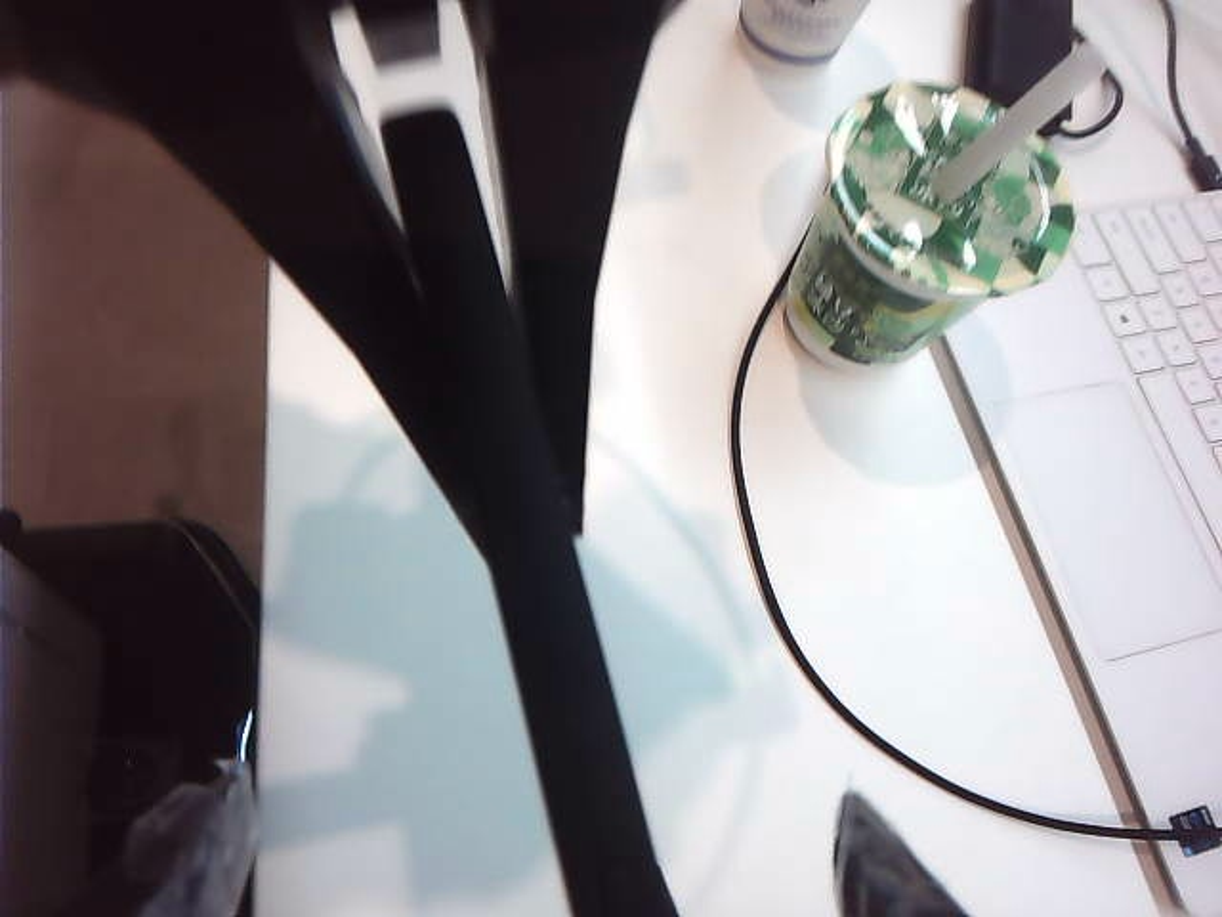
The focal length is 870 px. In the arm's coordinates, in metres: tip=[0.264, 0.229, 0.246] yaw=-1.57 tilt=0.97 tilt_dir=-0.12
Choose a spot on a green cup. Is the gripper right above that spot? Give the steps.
Green cup: pixel (892, 262)
Where the gripper would land: (541, 793)
Gap right in the picture: about 0.118 m
Gap up in the picture: about 0.173 m
Picture right, in the arm's axes = (cos(yaw), sin(yaw)) = (cos(-1.57), sin(-1.57)) = (0.001, -1.000)
Picture up, in the arm's axes = (-sin(yaw), cos(yaw)) = (1.000, 0.001)
Move = gap right * picture right + gap up * picture up = 0.118 * (0.001, -1.000) + 0.173 * (1.000, 0.001) = (0.173, -0.118) m
Goal = tip + move = (0.264, 0.229) + (0.173, -0.118) = (0.437, 0.111) m
Distance to move = sqrt(0.173^2 + (-0.118)^2) = 0.209 m
Lined up (within 0.02 m)? 0.209 >= 0.02, so no
